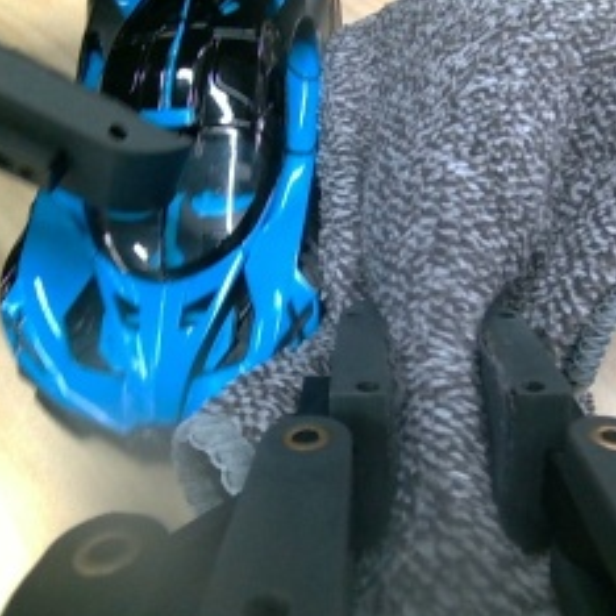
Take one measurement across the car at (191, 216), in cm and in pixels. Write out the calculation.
Actual size ≈ 6.2 cm
Edges: (32, 207), (315, 224)
Size in the image = √((315 − 32)² + (224 − 207)²) = 284 px
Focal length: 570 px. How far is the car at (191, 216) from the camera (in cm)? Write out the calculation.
Distance from the camera = focal length × actual size ÷ size in the image = 570 × 6.2 ÷ 284 = 12.4 cm
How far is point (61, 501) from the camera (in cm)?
12.1
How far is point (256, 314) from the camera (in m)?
0.12
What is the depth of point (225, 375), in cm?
11.6
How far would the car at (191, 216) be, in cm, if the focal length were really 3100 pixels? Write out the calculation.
Distance from the camera = focal length × actual size ÷ size in the image = 3100 × 6.2 ÷ 284 = 67.7 cm
